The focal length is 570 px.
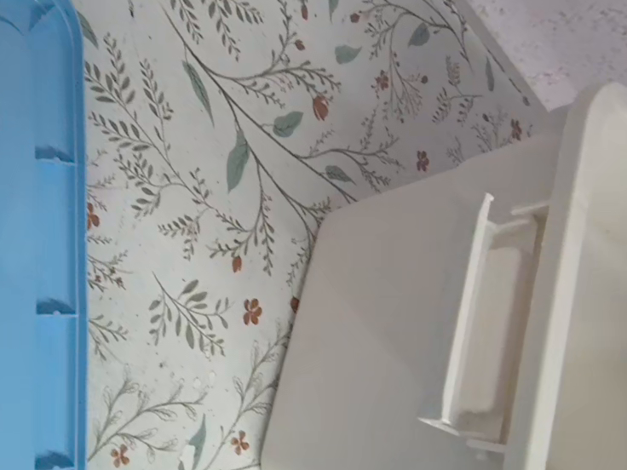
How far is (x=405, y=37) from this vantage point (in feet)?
1.708

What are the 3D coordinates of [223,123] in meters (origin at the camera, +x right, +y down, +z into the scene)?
(-0.060, -0.067, 0.374)

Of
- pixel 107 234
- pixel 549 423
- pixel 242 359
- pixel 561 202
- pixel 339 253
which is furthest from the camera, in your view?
pixel 339 253

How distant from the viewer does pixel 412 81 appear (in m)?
0.523

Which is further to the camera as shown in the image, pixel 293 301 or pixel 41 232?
pixel 293 301

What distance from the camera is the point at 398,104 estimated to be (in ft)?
1.662

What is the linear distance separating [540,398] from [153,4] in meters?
0.277

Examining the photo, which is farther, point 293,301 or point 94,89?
point 293,301

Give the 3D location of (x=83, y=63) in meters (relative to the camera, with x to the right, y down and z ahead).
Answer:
(-0.119, -0.085, 0.288)

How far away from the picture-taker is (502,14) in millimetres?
633

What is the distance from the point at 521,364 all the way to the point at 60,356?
207 mm

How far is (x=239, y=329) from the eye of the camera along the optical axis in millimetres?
367

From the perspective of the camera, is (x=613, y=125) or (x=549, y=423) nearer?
(x=549, y=423)

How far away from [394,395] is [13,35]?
10.06 inches

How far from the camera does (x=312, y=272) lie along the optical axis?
15.84 inches

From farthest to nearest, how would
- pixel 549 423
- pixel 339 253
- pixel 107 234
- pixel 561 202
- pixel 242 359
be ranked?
pixel 339 253, pixel 242 359, pixel 107 234, pixel 561 202, pixel 549 423

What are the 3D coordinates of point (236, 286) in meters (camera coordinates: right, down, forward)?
(-0.051, 0.031, 0.369)

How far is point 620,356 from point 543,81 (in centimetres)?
28.0

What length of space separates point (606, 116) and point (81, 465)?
0.935ft

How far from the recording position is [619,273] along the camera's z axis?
454 mm

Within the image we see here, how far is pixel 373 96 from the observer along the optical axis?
0.484 metres

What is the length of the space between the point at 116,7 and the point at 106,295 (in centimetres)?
15.5

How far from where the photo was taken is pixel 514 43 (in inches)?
25.74
